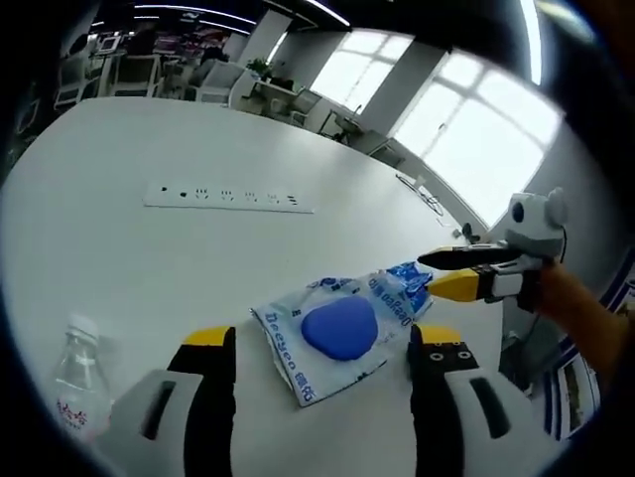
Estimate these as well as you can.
Which one is more distant from the lens: the smaller bright blue packet near (407, 288) or pixel (153, 283)?
the smaller bright blue packet near (407, 288)
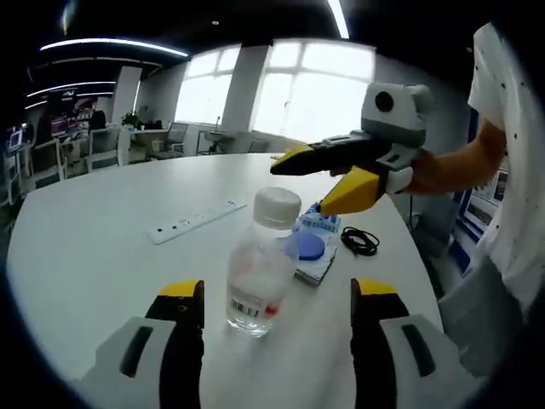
Which one is more distant from the lens: pixel (307, 118) or the blue packet near (313, 247)?
pixel (307, 118)
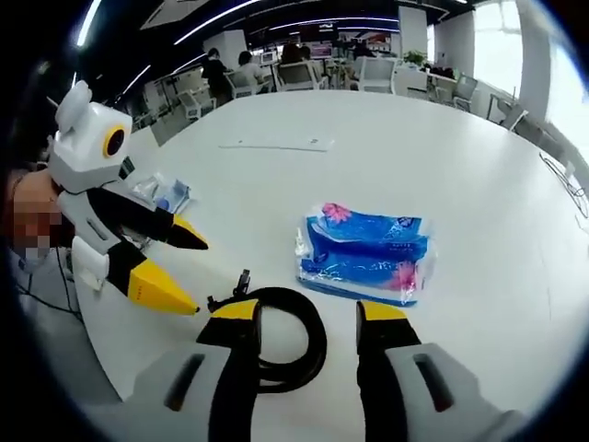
Which one is more distant from the lens: the tissue pack near (365, 255) or pixel (400, 86)?
pixel (400, 86)
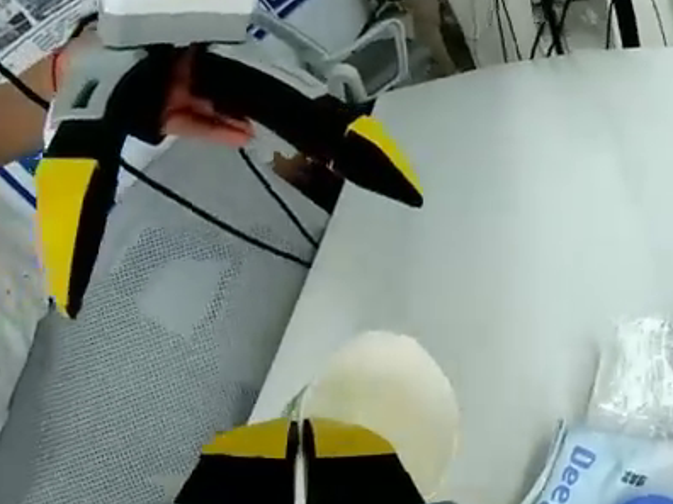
Which one is more distant from the lens: pixel (384, 124) or the paper cup near (384, 392)?
pixel (384, 124)
